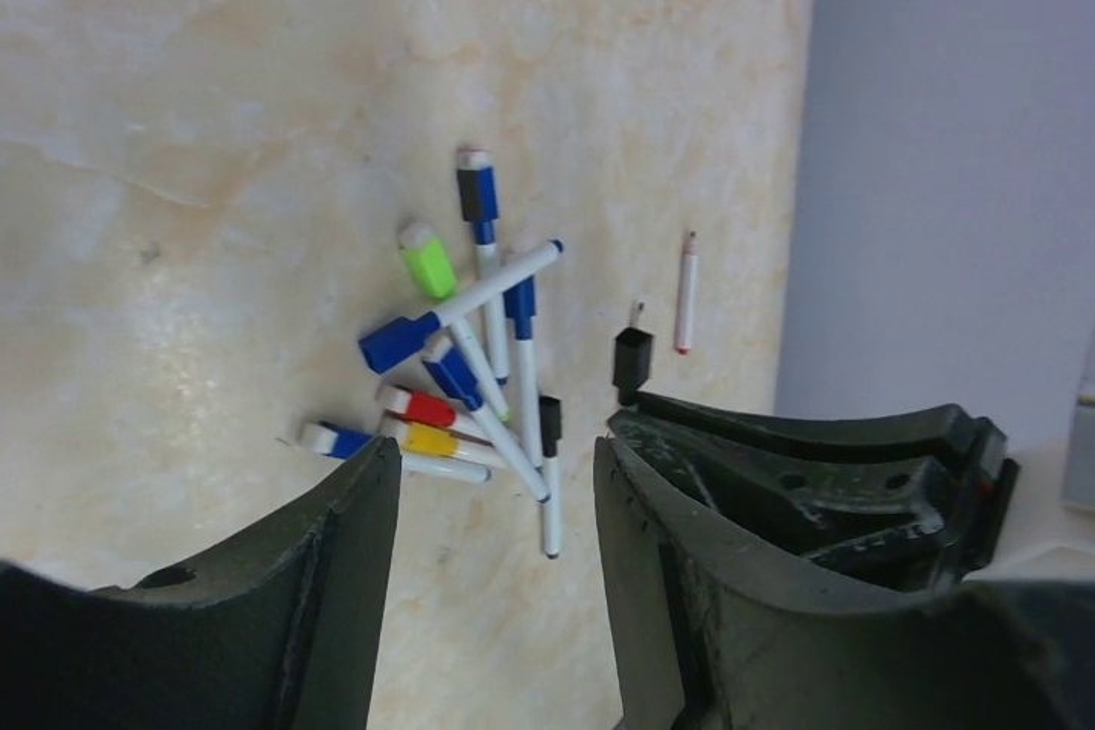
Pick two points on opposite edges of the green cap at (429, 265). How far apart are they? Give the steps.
Real size: about 3.4 cm
Opposite edges: (409, 225), (445, 297)
Size in pixels = sqrt((445 - 409)^2 + (297 - 225)^2) = 80 px
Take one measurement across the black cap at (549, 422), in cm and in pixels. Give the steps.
Real size: about 3.5 cm
Opposite edges: (548, 395), (552, 456)
Size in pixels = sqrt((552 - 548)^2 + (456 - 395)^2) = 61 px
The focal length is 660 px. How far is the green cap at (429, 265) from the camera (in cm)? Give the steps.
Depth = focal length * real size / size in pixels = 660 * 3.4 / 80 = 28.1 cm
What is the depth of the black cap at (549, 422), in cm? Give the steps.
Depth = focal length * real size / size in pixels = 660 * 3.5 / 61 = 37.9 cm
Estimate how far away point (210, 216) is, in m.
0.209
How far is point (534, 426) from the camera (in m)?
0.334
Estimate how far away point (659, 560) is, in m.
0.088
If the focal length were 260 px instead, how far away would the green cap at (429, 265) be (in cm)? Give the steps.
Depth = focal length * real size / size in pixels = 260 * 3.4 / 80 = 11.1 cm
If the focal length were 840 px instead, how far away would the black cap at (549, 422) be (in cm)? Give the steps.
Depth = focal length * real size / size in pixels = 840 * 3.5 / 61 = 48.2 cm
